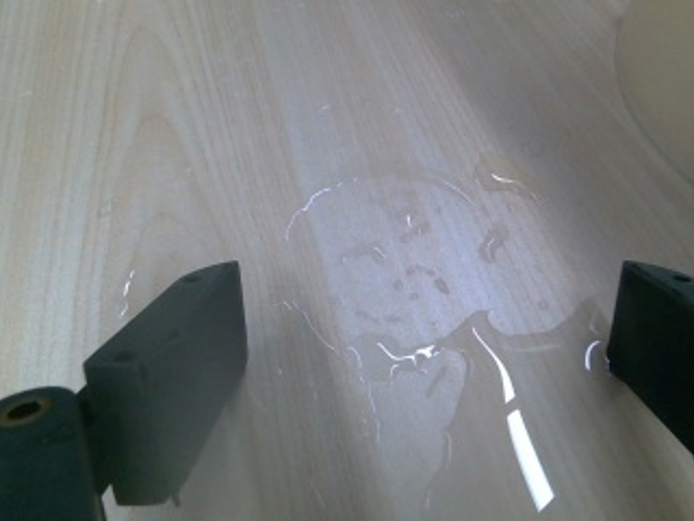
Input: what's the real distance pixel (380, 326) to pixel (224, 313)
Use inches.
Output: ~1.5 inches
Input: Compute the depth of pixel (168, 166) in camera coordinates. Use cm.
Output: ~13.4 centimetres
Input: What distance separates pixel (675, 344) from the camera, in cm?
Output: ~7.0 centimetres
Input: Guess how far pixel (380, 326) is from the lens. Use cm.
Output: ~10.6 centimetres
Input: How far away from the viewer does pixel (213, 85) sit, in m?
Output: ~0.148 metres
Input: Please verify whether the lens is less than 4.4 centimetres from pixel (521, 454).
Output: no
